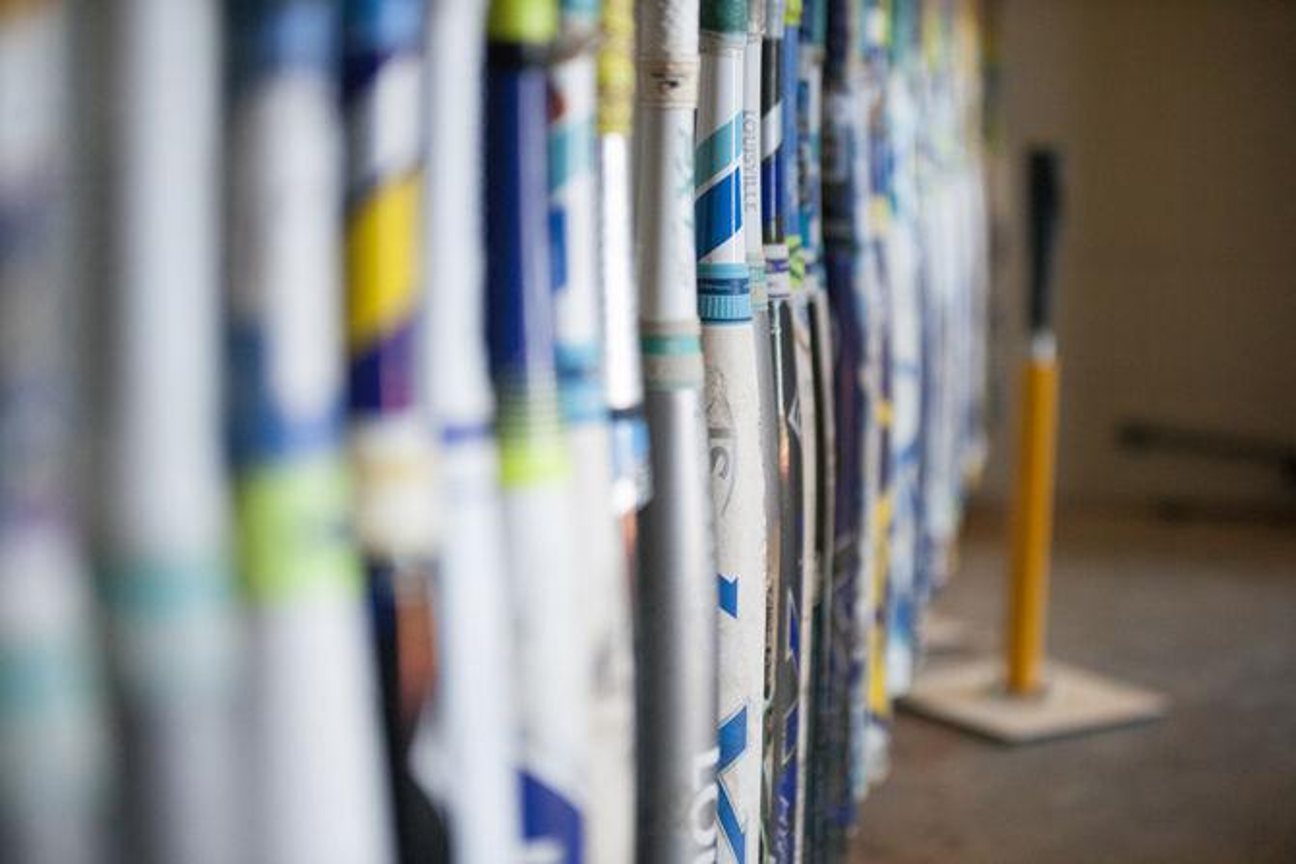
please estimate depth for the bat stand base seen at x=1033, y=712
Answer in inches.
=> 148.7in
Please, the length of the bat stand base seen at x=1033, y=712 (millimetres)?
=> 430mm
